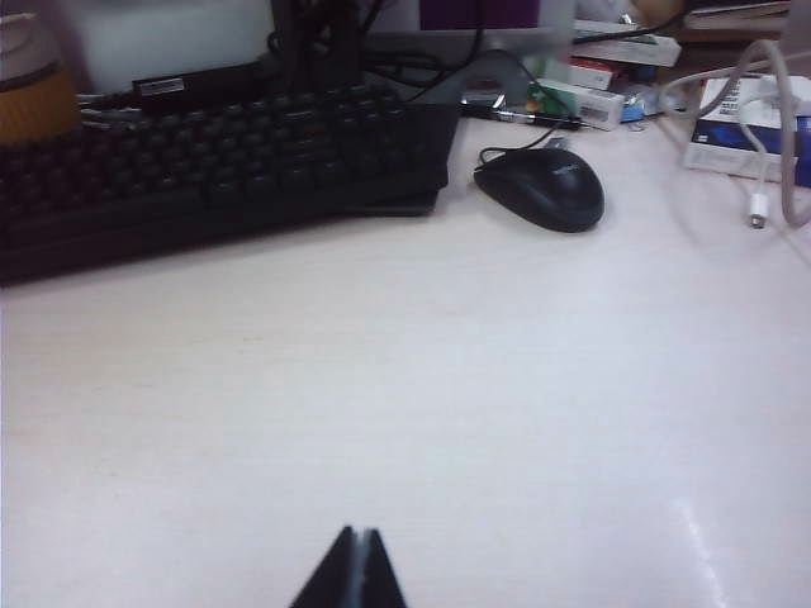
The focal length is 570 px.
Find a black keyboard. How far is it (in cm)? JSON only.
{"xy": [145, 186], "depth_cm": 38.4}
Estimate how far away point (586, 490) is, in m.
0.24
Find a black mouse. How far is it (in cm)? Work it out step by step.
Location: (545, 184)
Edge pixels: (524, 217), (563, 150)
Span in pixels = sqrt((563 - 524)^2 + (217 - 150)^2) = 78 px
True span ≈ 5.8 cm
Depth = focal length * true span / span in pixels = 570 * 5.8 / 78 = 42.4 cm
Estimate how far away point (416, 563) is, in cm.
21.6
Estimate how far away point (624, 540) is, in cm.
21.9
